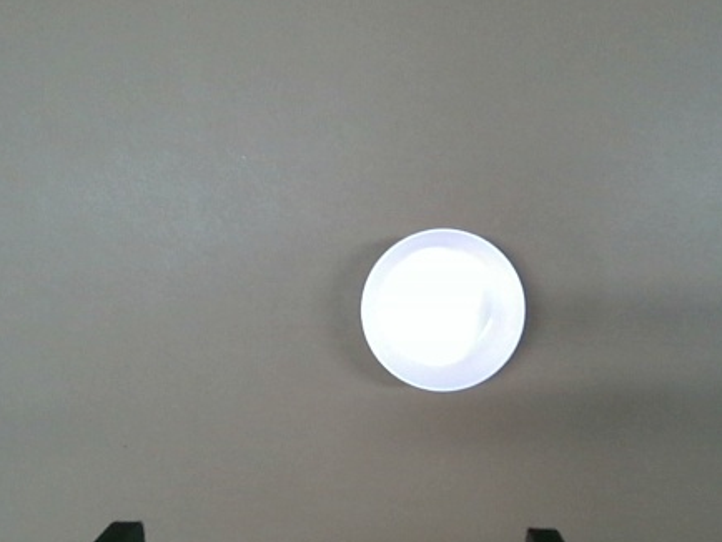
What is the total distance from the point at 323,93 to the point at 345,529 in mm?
352

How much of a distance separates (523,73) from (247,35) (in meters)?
0.215

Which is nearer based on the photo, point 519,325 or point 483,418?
point 519,325

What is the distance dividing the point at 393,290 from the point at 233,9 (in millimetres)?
249

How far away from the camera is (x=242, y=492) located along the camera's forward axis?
525mm

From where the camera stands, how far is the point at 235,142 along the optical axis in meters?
0.517

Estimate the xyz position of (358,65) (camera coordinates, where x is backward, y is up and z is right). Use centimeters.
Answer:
(-51.0, 15.7, -0.2)

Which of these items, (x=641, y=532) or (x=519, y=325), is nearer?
(x=519, y=325)

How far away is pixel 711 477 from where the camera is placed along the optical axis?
50.3 cm

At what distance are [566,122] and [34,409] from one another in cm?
48.9

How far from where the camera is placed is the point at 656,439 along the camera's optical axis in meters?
0.505

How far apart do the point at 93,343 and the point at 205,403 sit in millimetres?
103

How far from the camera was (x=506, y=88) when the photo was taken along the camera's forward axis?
0.505 metres

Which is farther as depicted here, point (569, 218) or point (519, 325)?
point (569, 218)

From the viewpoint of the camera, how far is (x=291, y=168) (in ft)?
1.691

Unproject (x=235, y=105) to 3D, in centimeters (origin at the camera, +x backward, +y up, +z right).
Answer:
(-51.6, 12.8, -9.8)

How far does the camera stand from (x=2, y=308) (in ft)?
1.742

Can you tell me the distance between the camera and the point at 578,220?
50.5 cm

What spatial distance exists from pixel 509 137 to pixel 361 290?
16.6 centimetres

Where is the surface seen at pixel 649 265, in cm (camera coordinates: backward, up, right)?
(-50.2, 0.4, 22.7)

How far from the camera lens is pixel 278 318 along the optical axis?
1.706 ft
